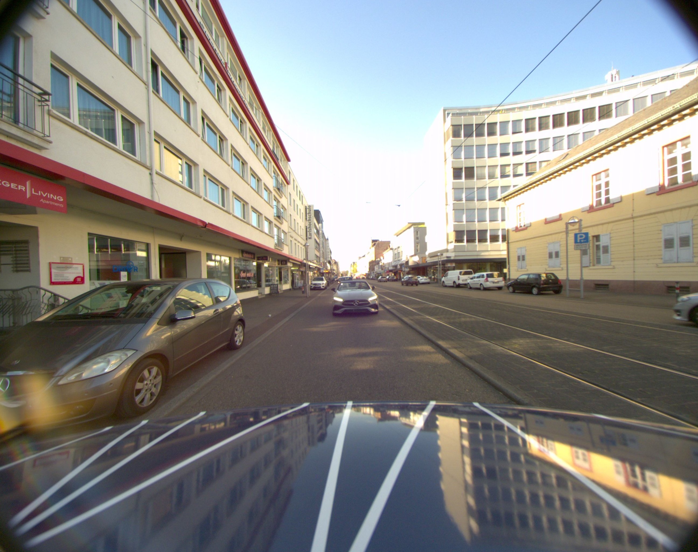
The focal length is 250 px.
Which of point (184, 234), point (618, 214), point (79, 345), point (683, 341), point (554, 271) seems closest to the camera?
point (79, 345)

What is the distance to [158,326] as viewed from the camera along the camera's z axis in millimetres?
3286

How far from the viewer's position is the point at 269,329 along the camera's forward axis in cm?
807

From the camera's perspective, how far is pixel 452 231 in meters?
37.8

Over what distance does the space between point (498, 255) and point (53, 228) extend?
1697 inches

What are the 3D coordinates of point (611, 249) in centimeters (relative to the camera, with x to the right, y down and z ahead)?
(1613, -177, 1512)

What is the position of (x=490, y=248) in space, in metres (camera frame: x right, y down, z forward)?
(21.17, -4.51, 37.04)

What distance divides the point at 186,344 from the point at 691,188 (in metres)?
20.9

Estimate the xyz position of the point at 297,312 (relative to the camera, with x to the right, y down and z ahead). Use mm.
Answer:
(-2529, 1626, 11778)

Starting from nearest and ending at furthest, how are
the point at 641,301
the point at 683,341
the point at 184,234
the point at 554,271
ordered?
1. the point at 683,341
2. the point at 184,234
3. the point at 641,301
4. the point at 554,271

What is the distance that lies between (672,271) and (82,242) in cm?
2374

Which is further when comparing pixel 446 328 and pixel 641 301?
pixel 641 301

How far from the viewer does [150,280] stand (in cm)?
826

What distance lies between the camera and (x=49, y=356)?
8.44 feet

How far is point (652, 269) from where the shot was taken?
13137 mm

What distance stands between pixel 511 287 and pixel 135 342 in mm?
21231

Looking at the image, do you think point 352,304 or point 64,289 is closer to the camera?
point 64,289

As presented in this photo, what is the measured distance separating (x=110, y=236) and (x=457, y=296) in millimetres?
17112

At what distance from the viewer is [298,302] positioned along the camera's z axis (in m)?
16.5

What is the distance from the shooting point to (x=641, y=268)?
13.7m

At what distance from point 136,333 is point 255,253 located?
14.8 metres

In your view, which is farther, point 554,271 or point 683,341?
point 554,271

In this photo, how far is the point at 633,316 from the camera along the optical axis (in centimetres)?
873
